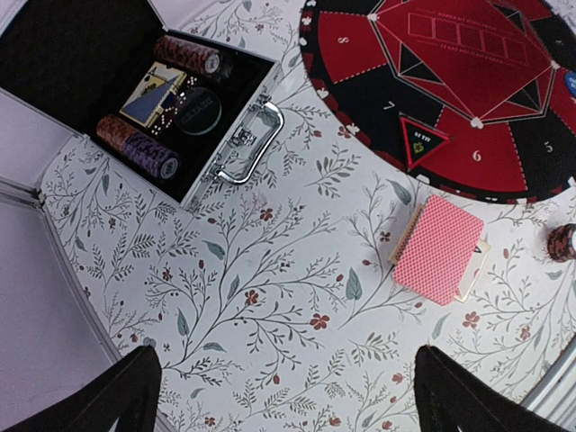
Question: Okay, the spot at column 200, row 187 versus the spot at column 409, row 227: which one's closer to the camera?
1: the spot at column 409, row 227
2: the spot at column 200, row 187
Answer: 1

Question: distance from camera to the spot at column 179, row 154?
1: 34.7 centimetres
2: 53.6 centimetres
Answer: 1

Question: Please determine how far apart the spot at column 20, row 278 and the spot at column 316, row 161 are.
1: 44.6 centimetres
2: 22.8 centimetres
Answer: 1

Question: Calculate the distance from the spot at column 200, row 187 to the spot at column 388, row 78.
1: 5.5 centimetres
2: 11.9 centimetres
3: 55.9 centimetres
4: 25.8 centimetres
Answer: 4

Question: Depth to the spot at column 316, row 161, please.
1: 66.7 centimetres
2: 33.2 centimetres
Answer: 2

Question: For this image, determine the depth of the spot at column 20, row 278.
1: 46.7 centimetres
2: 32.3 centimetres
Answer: 2

